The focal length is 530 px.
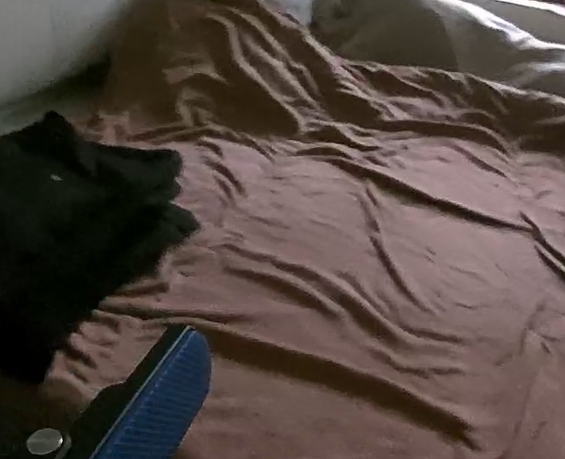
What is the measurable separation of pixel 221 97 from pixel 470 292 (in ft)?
1.922

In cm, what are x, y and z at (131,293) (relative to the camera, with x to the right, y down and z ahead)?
(-15.7, 6.6, 52.9)

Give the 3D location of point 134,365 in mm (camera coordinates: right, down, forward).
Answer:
(-134, 119, 444)

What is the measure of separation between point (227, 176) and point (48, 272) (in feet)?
1.275

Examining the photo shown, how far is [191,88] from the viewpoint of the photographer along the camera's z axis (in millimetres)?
939

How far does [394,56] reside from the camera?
122.2 centimetres

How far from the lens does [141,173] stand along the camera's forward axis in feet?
1.788

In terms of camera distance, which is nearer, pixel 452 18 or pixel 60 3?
pixel 60 3

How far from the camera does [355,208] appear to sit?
0.724m

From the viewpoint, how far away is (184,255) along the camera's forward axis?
597 millimetres

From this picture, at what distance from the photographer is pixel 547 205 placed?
0.756 m

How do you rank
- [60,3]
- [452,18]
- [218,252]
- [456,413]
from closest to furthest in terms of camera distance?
[456,413] → [218,252] → [60,3] → [452,18]

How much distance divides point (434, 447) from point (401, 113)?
759mm

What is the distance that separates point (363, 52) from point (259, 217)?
71.4 cm

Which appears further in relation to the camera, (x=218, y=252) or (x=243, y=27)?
(x=243, y=27)

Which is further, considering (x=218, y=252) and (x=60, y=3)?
(x=60, y=3)

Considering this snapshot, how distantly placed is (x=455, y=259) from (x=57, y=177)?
18.44 inches

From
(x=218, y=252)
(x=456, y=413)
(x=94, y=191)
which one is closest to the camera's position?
(x=456, y=413)

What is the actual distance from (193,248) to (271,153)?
0.992 ft

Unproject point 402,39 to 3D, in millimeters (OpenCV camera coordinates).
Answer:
(284, -467, 1222)

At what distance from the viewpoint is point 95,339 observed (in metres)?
0.463

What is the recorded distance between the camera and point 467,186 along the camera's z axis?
809 mm

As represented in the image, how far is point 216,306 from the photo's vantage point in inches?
20.69
